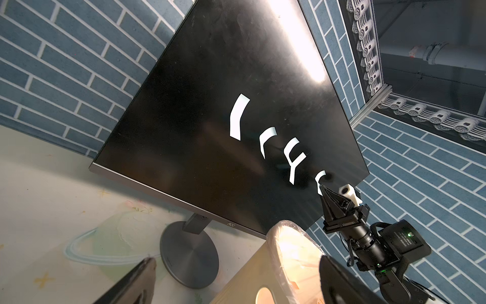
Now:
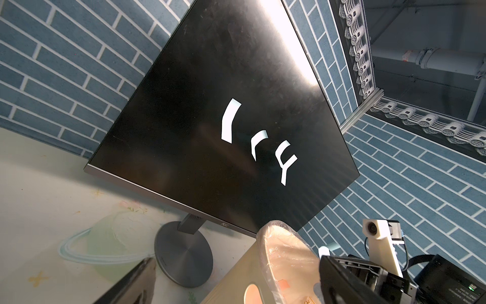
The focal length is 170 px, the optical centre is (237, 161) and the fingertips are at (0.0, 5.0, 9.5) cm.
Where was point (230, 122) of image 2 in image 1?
[238, 118]
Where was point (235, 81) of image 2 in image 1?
[243, 75]
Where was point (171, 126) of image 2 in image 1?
[177, 124]
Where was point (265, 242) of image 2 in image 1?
[276, 243]
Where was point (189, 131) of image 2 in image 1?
[196, 129]
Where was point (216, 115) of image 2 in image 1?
[224, 112]
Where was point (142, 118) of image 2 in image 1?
[146, 116]
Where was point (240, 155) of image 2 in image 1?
[247, 153]
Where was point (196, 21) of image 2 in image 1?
[204, 11]
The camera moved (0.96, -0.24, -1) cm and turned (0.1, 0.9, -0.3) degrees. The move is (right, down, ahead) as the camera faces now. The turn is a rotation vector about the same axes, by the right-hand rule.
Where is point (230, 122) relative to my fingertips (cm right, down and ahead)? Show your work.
In image 1: (238, 118)
Lens distortion: small
Corrected for the turn = (238, 118) rotated by (-0.1, -0.9, 0.3) degrees = (236, 118)
Parallax in x = 236 - 230 = 6 px, too small to triangulate
Depth: about 29.9 cm
Right of the camera: about -1.4 cm
Down from the camera: about -6.5 cm
Offset = (right, down, depth) - fingertips = (-1.4, -6.5, 29.9) - (0.0, 5.0, 9.5) = (-1.4, -11.5, 20.4) cm
Is that point where the fingertips would close? no
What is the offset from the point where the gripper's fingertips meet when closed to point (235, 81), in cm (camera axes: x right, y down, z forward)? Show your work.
In image 1: (243, 75)
Lens distortion: small
Corrected for the turn = (243, 75) rotated by (-0.1, -0.9, 0.3) degrees = (241, 75)
Parallax in x = 241 - 235 = 6 px, too small to triangulate
Depth: about 26.6 cm
Right of the camera: about -0.4 cm
Down from the camera: about -11.8 cm
Offset = (right, down, depth) - fingertips = (-0.4, -11.8, 26.6) - (0.0, 5.0, 9.5) = (-0.4, -16.8, 17.1) cm
Is that point where the fingertips would close? no
